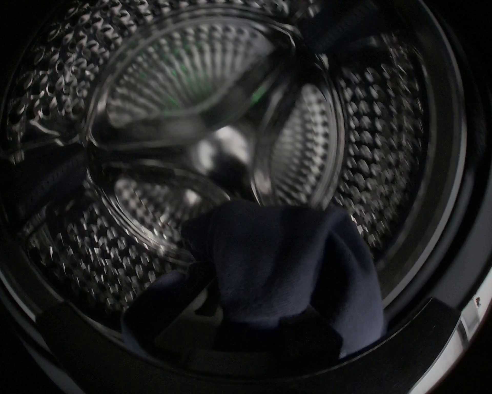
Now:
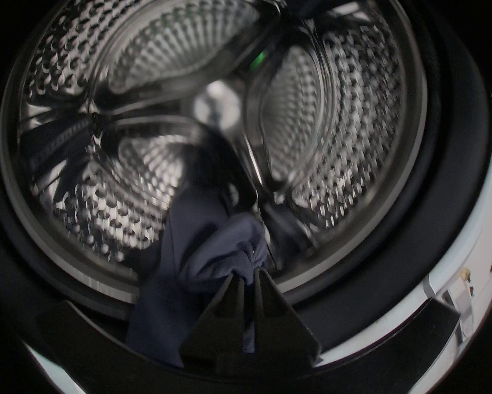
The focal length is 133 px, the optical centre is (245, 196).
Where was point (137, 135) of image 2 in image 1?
[137, 176]
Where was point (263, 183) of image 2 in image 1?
hidden
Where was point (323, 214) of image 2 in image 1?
hidden
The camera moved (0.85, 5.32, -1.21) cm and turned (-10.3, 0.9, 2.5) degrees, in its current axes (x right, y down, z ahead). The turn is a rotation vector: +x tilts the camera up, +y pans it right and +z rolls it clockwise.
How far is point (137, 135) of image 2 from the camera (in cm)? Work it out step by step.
Match in image 1: (137, 176)
Lens distortion: too large to triangulate
Estimated depth ≈ 18.9 cm
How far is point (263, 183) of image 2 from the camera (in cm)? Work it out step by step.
Match in image 1: hidden, so can't triangulate
Estimated depth ≈ 31.7 cm
